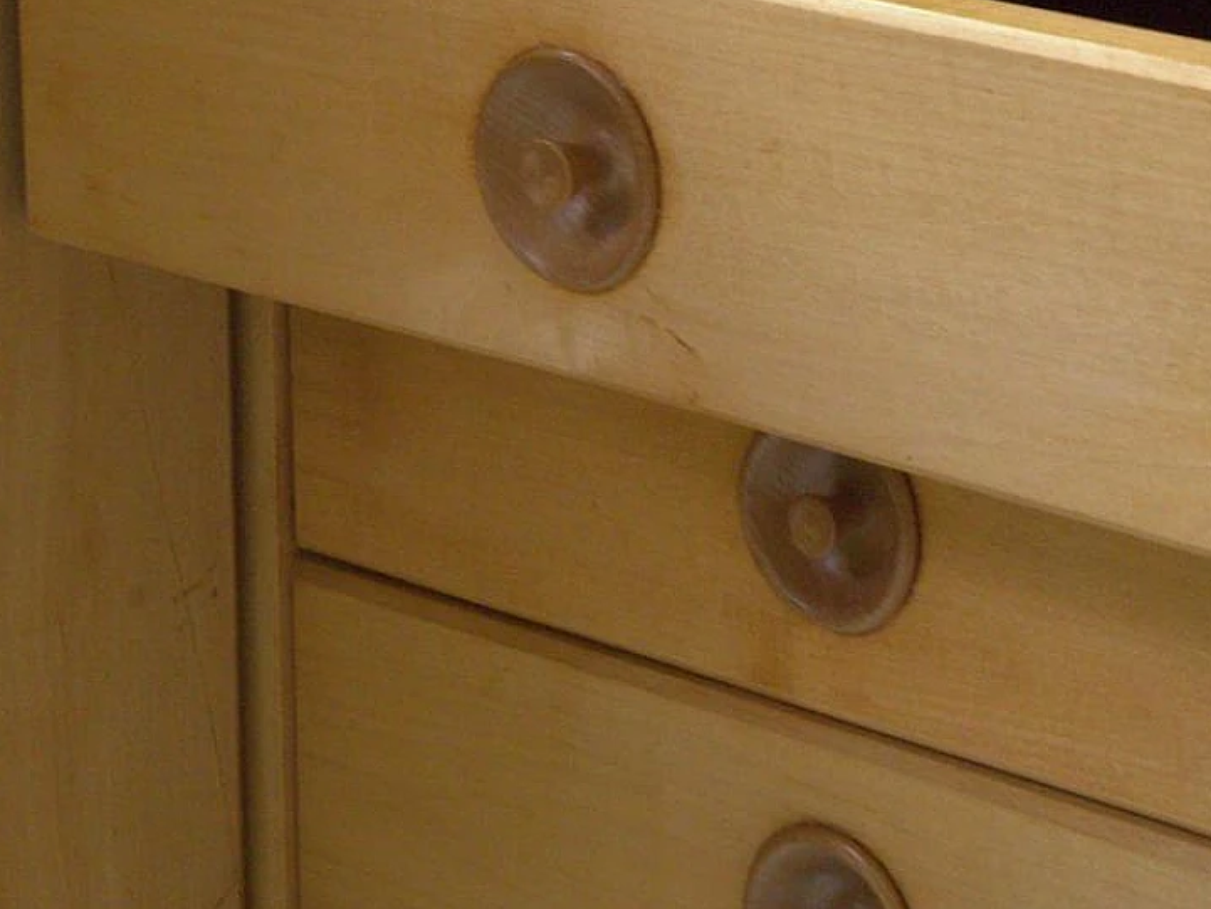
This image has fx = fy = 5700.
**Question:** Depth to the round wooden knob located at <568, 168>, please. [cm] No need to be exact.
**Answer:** about 159 centimeters

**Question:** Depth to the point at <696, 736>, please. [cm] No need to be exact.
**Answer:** about 173 centimeters

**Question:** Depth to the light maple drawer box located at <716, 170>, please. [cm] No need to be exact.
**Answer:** about 156 centimeters

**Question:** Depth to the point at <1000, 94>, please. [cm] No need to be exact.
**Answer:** about 149 centimeters

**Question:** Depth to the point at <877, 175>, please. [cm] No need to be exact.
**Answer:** about 152 centimeters

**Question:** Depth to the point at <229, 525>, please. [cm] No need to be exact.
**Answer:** about 185 centimeters

